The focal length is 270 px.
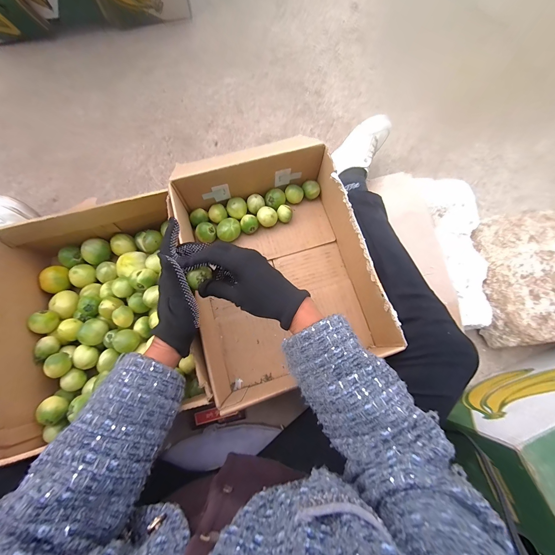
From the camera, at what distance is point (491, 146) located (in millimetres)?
705

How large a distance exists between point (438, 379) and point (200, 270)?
0.34 meters

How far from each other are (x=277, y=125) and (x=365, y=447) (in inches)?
28.04

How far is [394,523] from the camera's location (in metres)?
0.21

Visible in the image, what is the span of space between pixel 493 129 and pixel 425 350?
0.72 m

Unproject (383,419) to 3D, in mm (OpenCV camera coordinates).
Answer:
(105, 141, 265)

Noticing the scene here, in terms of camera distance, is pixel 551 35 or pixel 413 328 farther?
pixel 551 35

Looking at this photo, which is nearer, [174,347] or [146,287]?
[174,347]

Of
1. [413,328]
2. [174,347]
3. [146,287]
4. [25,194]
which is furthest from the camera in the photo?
[25,194]

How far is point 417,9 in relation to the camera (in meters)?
0.81

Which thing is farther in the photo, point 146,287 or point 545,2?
point 545,2

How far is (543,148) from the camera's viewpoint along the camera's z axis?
70.5cm

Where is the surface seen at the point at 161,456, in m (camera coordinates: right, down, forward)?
(-0.206, 0.317, 0.475)

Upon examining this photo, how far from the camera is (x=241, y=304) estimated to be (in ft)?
1.01

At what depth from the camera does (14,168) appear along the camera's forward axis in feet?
2.07

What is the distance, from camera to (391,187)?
1.915 feet

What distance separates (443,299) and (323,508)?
432mm

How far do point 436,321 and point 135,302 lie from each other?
45.7cm

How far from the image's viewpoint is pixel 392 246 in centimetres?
46.6

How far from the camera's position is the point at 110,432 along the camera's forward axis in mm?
267

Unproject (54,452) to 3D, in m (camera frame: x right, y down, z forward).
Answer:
(-0.214, 0.168, 0.257)

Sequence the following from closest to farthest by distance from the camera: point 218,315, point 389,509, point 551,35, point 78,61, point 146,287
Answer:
point 389,509, point 146,287, point 218,315, point 78,61, point 551,35

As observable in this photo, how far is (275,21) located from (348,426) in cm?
100.9
